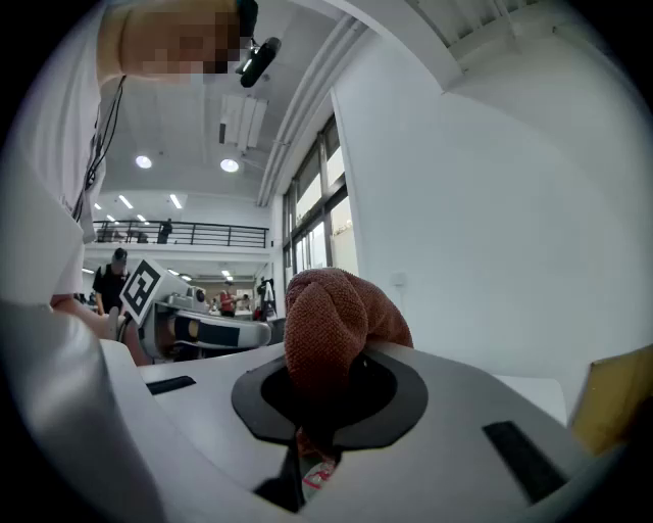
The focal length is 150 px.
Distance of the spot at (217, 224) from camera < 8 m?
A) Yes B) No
A) Yes
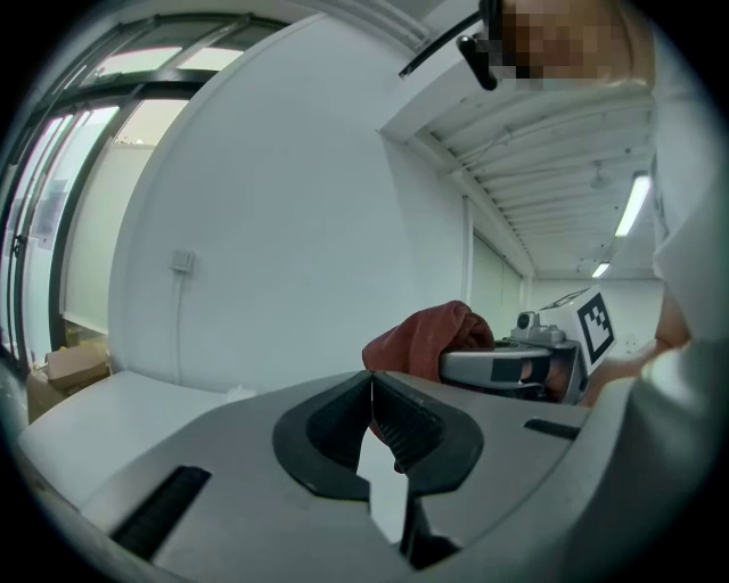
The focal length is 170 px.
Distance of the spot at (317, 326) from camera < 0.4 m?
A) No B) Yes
A) No
